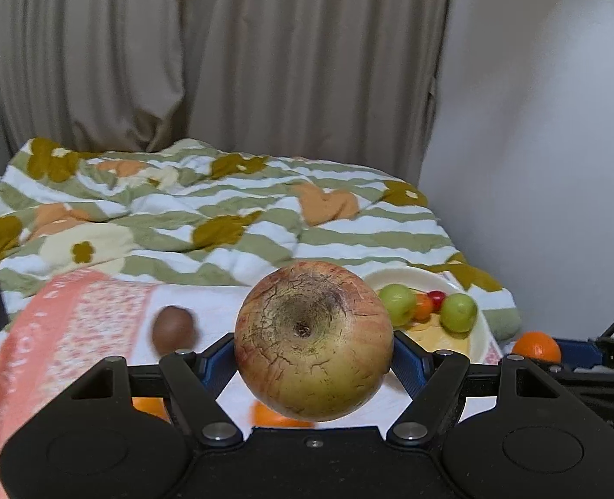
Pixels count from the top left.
**Question:** depth check: pixel [306, 321] beyond pixel [338, 57]?
**Answer:** No

**Question:** Estimate the true distance between the large apple at [312, 339] and pixel [204, 224]. Answer in m.
**Answer:** 0.792

**Question:** How far from the camera would you say the large apple at [312, 339] is? Answer in m.
**Answer:** 0.116

**Question:** How far back from the lens is pixel [165, 166]? Answer in m.
**Answer:** 1.089

